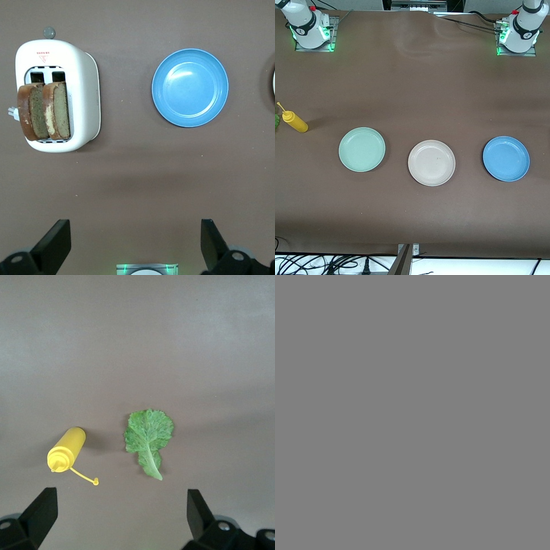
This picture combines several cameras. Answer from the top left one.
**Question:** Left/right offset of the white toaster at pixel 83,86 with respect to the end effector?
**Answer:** From here, 12.4 cm to the left.

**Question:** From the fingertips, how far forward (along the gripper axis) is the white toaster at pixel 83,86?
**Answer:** 29.1 cm.

